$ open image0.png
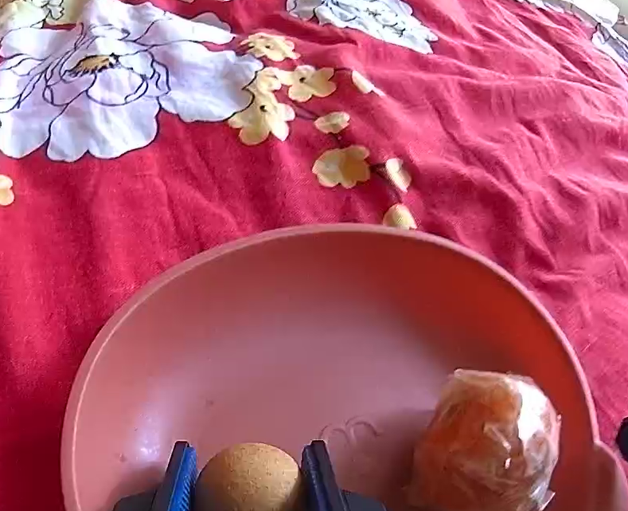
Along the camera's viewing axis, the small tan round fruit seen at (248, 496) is 9.6 cm out.
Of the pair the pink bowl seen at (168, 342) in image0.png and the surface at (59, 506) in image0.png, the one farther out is the pink bowl seen at (168, 342) in image0.png.
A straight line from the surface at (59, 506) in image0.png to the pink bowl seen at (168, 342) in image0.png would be 5.3 cm long.
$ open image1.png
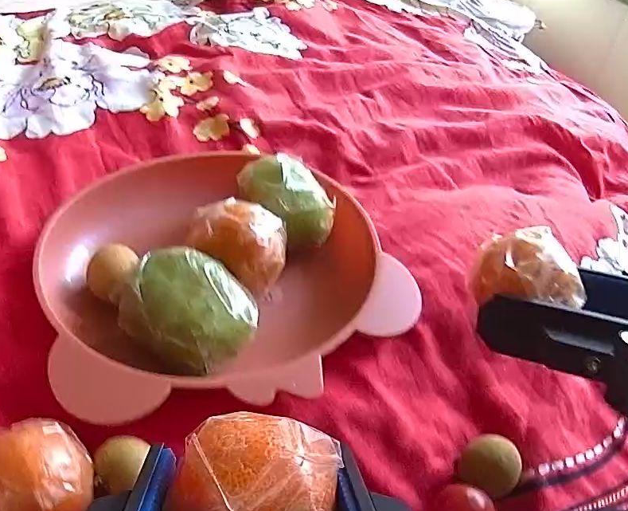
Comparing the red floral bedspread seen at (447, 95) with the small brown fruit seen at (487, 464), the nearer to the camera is the small brown fruit.
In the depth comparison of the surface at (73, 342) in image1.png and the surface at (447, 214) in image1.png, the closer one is the surface at (73, 342) in image1.png.
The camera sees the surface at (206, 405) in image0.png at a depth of 12.6 cm.
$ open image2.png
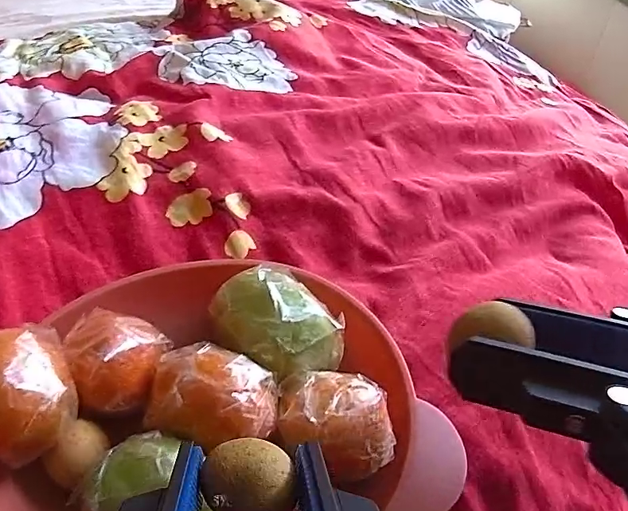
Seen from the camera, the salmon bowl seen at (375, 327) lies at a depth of 19.0 cm.
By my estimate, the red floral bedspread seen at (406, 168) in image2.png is 29.9 cm from the camera.
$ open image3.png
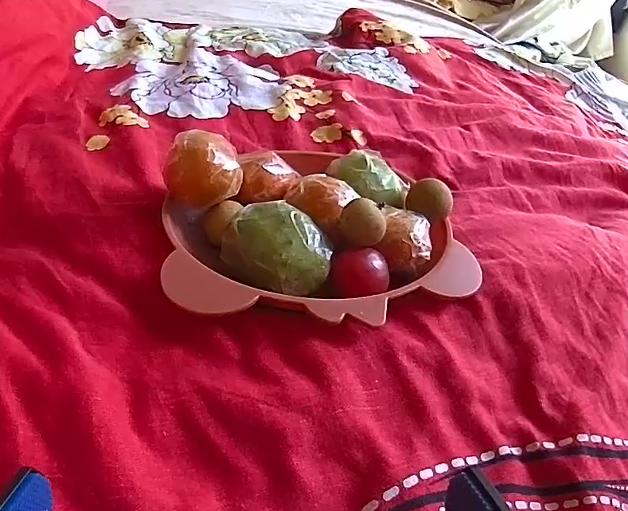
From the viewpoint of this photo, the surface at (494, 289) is 24.6 cm away.
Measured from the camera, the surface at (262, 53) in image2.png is 38.4 cm away.
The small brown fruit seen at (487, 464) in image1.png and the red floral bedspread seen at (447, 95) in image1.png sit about 31.1 cm from each other.
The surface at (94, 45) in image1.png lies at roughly 36.7 cm from the camera.
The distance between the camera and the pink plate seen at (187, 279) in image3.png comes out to 21.1 cm.
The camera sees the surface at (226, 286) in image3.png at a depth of 21.1 cm.
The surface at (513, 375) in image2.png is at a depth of 11.9 cm.
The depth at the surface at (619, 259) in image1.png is 28.6 cm.
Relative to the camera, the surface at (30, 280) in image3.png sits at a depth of 21.2 cm.
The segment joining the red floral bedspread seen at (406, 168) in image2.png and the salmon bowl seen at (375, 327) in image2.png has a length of 14.1 cm.
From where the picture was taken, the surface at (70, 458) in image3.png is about 14.6 cm away.
